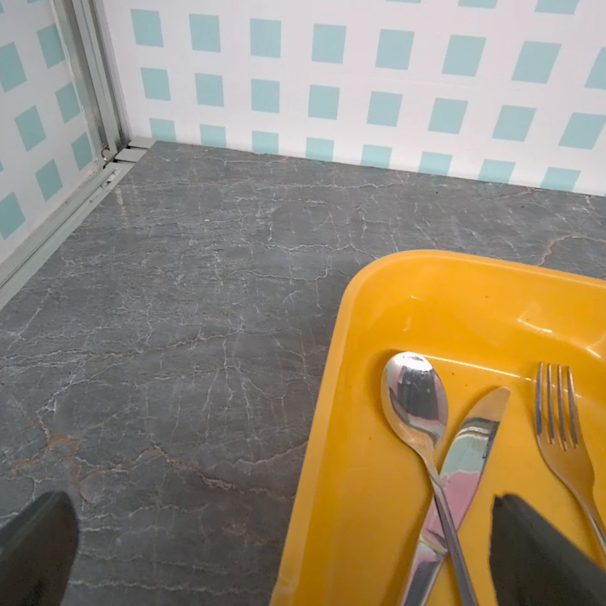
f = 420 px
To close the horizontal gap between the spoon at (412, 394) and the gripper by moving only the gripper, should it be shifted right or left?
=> Right
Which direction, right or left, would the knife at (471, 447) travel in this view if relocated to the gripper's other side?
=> Left
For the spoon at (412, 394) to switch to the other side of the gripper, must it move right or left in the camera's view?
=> Left
